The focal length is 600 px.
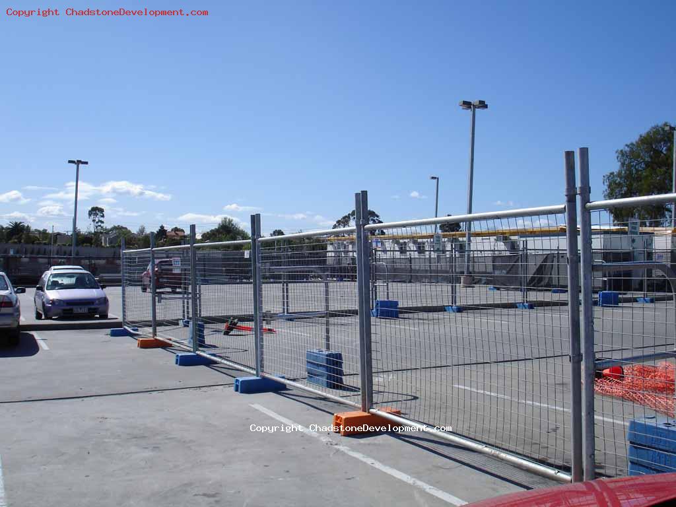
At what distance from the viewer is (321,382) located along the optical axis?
7711 millimetres

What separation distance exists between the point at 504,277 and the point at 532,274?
0.31m

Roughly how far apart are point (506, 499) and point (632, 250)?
1.94 m

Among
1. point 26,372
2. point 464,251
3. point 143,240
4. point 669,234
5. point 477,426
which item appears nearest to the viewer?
point 669,234

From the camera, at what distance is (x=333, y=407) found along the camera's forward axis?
23.8 feet

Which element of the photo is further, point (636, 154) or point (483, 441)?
point (636, 154)

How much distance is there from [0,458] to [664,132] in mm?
66422

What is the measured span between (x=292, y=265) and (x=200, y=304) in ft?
10.2

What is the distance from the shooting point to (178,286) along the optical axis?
1134 centimetres

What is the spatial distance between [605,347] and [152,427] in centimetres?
962

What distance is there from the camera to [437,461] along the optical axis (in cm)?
525

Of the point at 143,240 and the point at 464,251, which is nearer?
the point at 464,251

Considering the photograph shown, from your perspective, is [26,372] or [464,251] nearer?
[464,251]

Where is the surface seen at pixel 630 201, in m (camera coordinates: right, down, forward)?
(1.83, -0.33, 3.77)

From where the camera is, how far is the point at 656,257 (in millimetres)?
4227

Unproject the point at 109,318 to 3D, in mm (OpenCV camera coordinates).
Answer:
(-6637, 1887, 17516)

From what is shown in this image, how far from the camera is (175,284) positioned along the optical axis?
37.5 feet

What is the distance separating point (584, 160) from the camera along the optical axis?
415 centimetres

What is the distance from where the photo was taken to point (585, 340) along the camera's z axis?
4.07m

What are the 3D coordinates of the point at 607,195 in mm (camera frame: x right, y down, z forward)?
(27142, -5828, 60906)

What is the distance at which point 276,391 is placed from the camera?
8.09m

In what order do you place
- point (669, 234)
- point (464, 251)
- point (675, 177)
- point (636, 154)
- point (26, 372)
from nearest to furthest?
point (669, 234) → point (464, 251) → point (26, 372) → point (675, 177) → point (636, 154)

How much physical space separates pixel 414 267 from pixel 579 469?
2277mm
